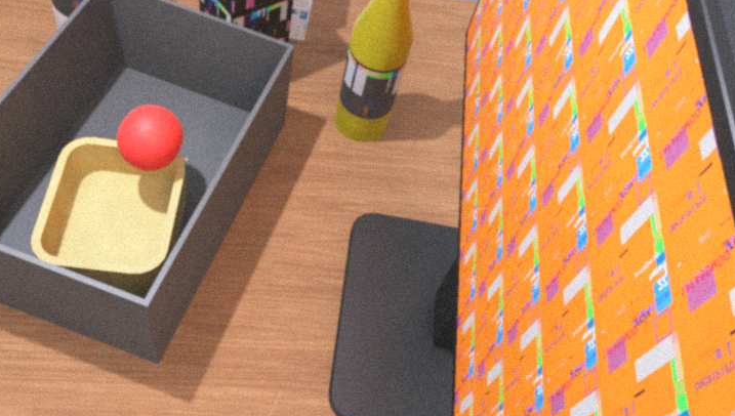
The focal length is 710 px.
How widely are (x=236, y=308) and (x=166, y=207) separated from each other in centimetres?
12.7

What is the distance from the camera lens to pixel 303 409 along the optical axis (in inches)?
24.62

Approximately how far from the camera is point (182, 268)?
58.7 centimetres

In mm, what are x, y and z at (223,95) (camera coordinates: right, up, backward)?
(-157, 123, -780)

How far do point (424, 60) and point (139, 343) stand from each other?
1.605 feet

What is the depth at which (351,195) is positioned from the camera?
0.757 meters

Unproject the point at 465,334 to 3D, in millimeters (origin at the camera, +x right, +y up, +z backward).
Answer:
(71, -92, -519)

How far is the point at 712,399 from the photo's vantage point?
0.715 feet

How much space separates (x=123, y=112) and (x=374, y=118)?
268 mm

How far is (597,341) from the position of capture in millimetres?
304

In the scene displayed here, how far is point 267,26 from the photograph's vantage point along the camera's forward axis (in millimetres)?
746

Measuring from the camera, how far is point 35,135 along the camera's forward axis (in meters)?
0.673

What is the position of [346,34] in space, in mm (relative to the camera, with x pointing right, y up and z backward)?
(-25, 215, -887)

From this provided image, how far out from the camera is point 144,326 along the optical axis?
22.05 inches

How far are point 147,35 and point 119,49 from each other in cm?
5.2

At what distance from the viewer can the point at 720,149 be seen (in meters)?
0.240
